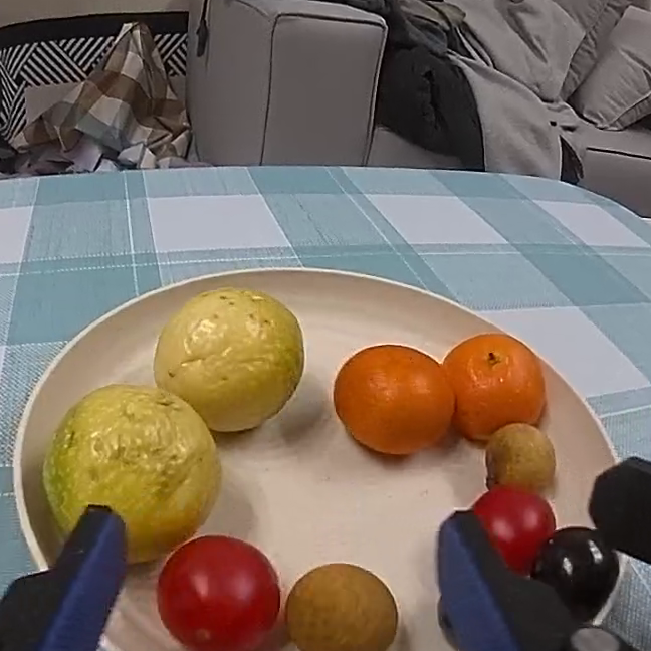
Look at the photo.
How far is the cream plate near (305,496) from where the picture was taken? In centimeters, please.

Roughly 19.5 centimeters.

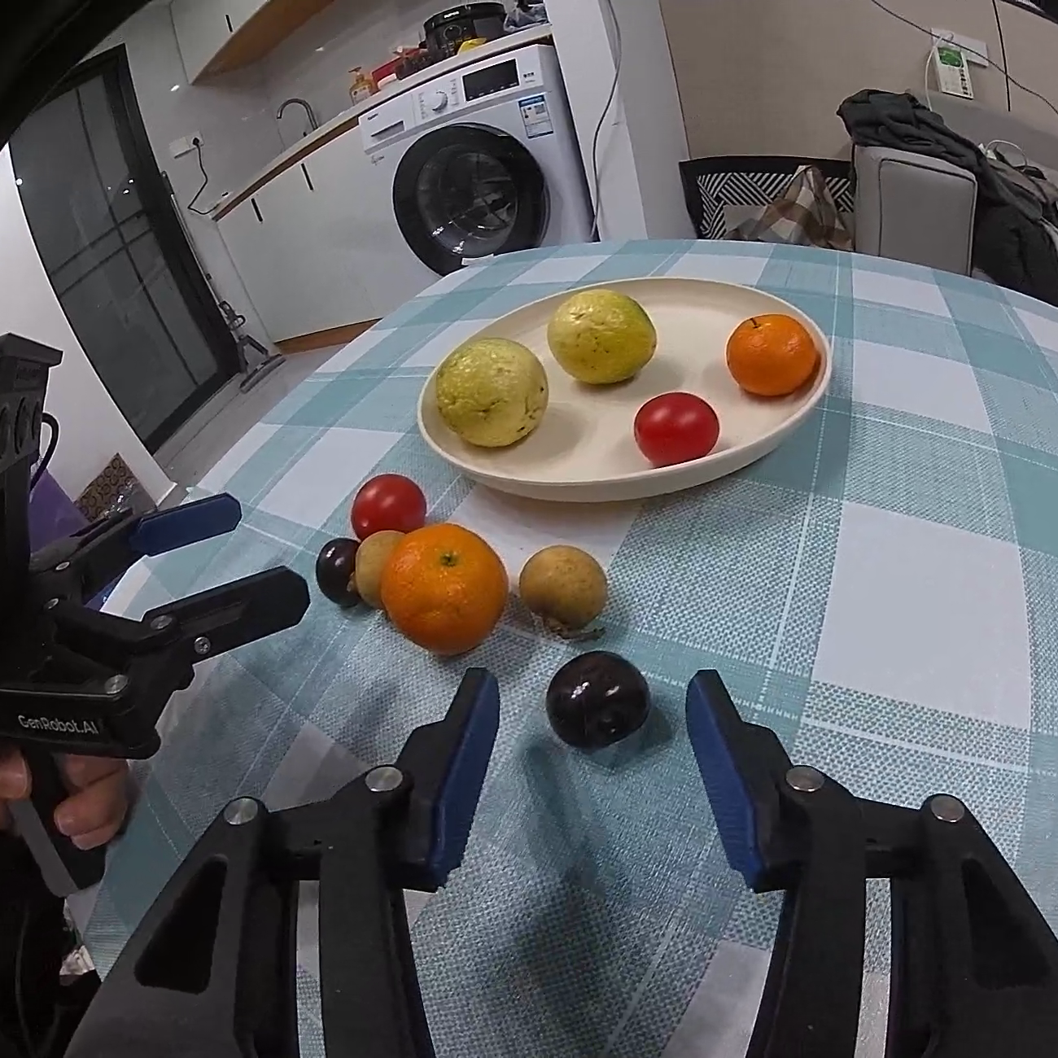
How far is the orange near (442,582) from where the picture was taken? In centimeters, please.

Roughly 13.8 centimeters.

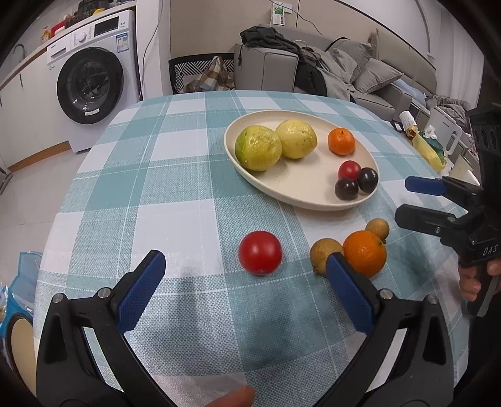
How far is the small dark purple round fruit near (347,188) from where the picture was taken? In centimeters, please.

Roughly 17.4 centimeters.

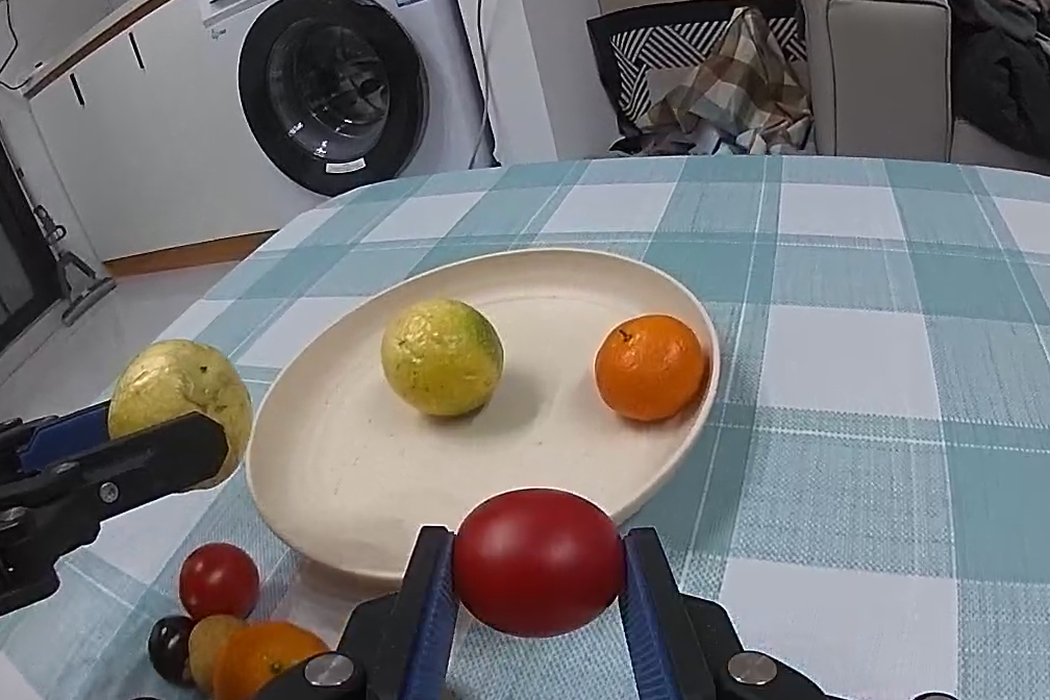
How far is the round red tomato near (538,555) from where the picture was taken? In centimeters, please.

Roughly 10.6 centimeters.

